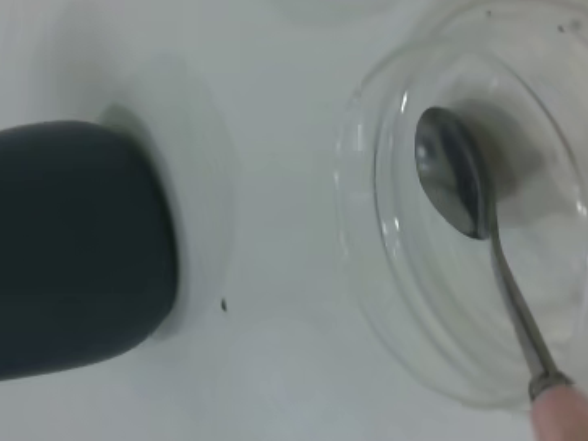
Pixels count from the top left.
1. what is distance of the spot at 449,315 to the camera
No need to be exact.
Close to 24 cm.
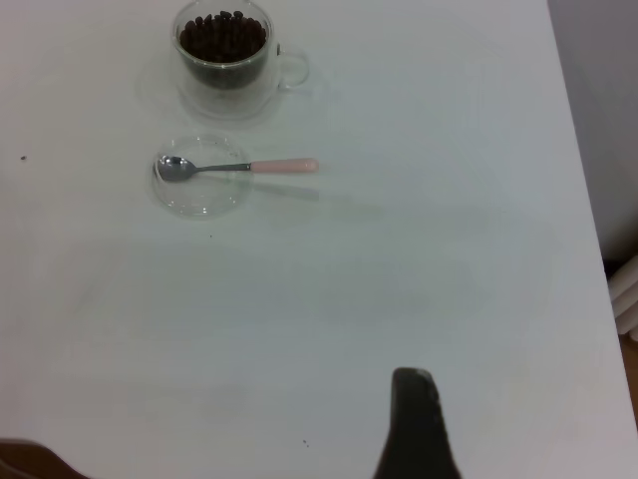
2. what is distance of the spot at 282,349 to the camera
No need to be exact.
Close to 47 cm.
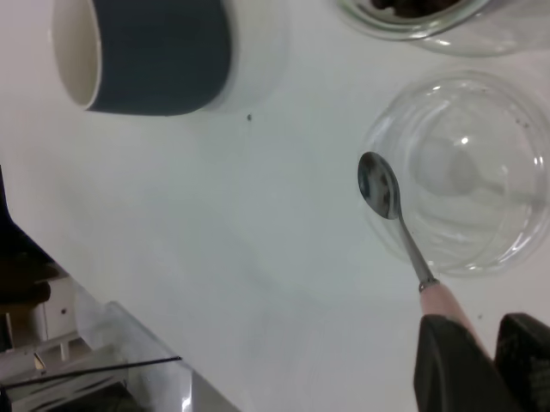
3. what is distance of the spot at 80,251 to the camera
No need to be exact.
Close to 66 cm.
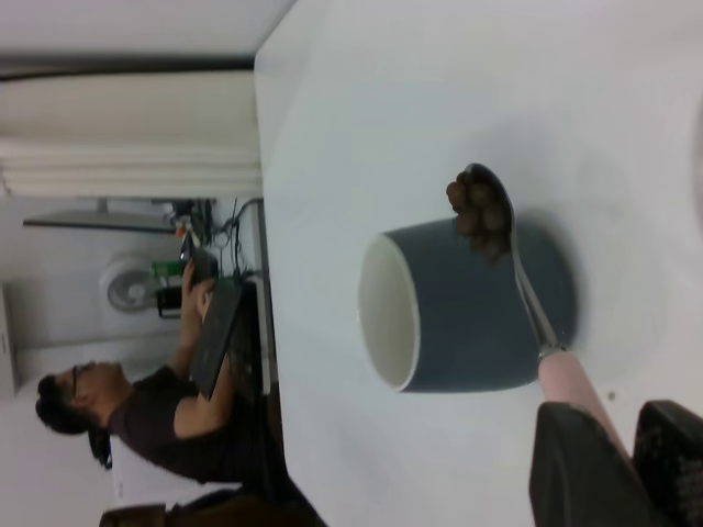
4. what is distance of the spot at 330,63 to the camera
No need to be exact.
Close to 62 cm.
